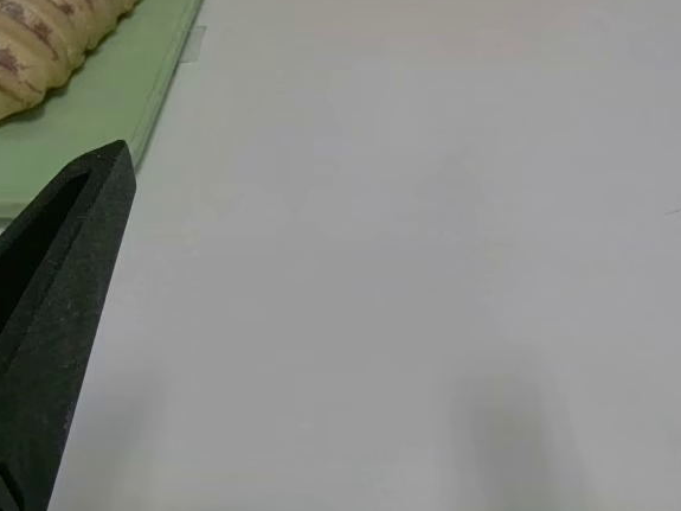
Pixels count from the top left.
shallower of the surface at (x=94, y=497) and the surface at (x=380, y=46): the surface at (x=94, y=497)
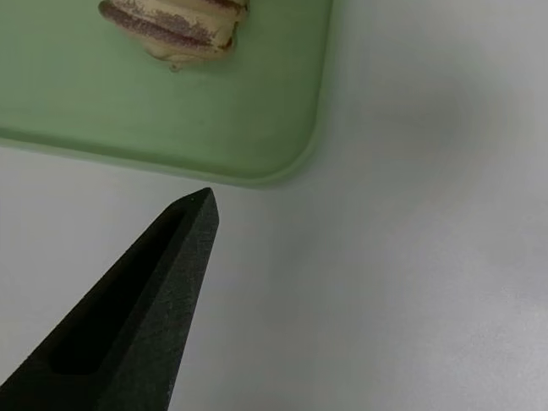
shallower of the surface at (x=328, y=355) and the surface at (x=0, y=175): the surface at (x=328, y=355)
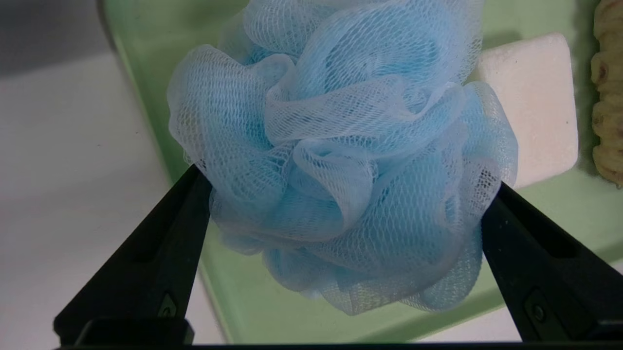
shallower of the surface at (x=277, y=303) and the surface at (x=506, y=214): the surface at (x=506, y=214)
